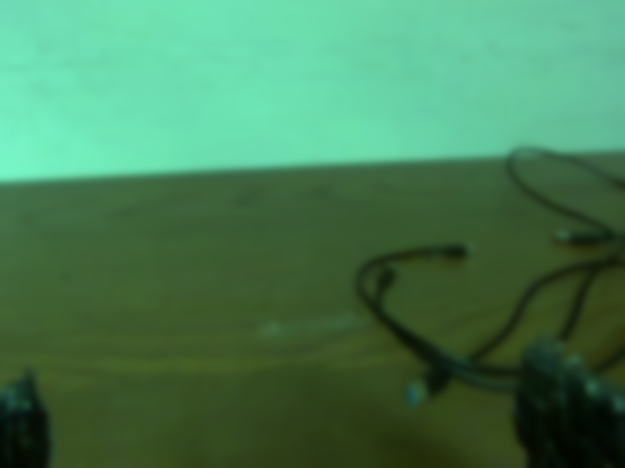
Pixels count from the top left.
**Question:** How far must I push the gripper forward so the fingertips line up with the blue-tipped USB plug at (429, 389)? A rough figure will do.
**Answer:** Roughly 16 cm

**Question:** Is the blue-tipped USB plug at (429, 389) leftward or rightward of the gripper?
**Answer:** Right

